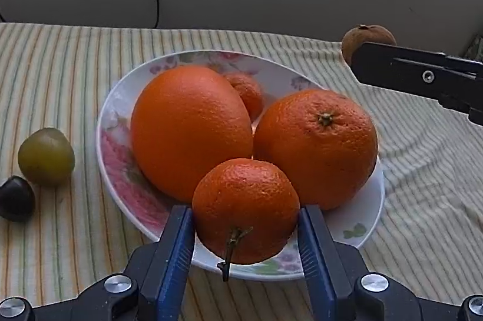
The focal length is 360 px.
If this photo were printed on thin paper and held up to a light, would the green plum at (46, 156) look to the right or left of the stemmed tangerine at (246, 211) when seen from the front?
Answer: left
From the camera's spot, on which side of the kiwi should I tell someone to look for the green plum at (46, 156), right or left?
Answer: left
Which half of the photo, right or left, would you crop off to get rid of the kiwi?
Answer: right
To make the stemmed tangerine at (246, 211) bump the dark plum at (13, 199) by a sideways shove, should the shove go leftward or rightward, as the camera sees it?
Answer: leftward
